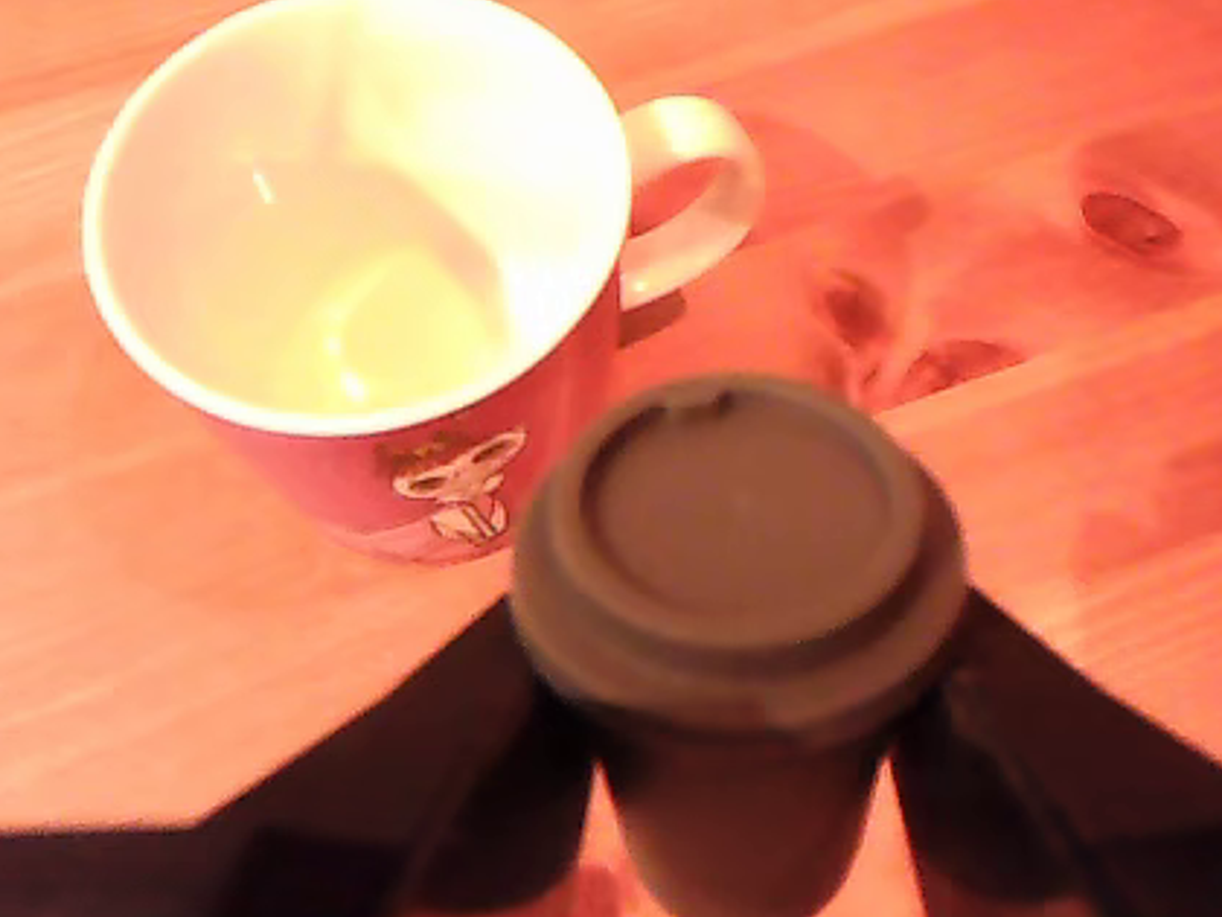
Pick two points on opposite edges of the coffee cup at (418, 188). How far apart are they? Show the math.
Actual span ≈ 8.3 cm
Edges: (229, 440), (541, 26)
Span in the image = √((541 - 229)² + (440 - 26)²) = 518 px
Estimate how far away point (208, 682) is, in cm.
24.5
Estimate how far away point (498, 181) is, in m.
0.249
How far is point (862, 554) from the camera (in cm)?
9.8
